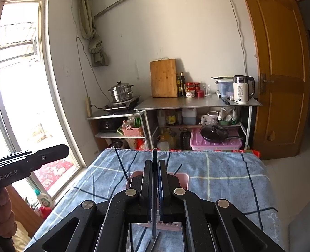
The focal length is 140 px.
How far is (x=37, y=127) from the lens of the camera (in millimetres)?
2974

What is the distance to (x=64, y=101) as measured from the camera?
4.066 feet

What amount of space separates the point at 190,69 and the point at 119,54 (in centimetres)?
92.6

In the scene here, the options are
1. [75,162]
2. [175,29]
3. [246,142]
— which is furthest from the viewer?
[75,162]

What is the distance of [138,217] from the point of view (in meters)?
0.06

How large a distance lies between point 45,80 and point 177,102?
1420 mm

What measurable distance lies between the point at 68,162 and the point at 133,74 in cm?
165.6

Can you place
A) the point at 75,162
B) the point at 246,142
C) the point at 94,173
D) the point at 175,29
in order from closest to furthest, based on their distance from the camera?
the point at 94,173, the point at 246,142, the point at 175,29, the point at 75,162

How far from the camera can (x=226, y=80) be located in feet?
3.85

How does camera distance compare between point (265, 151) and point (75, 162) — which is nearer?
point (265, 151)

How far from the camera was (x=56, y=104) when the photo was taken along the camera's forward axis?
120.2 centimetres

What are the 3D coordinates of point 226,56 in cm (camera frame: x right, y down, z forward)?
(79.4, -77.7, 126.6)

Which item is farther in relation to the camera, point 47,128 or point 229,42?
point 47,128

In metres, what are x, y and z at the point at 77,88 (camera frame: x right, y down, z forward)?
(-0.876, -0.431, 1.375)

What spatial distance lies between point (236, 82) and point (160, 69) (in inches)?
33.51

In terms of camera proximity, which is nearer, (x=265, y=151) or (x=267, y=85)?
(x=267, y=85)

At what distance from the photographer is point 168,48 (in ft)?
4.71

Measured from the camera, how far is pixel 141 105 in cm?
140.4

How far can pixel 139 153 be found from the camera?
665 mm

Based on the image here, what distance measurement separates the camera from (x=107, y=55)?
1.64 meters

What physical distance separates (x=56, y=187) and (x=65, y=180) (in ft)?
0.54

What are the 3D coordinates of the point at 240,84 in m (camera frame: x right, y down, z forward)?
(0.716, -0.350, 0.972)

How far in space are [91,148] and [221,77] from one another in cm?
170.1
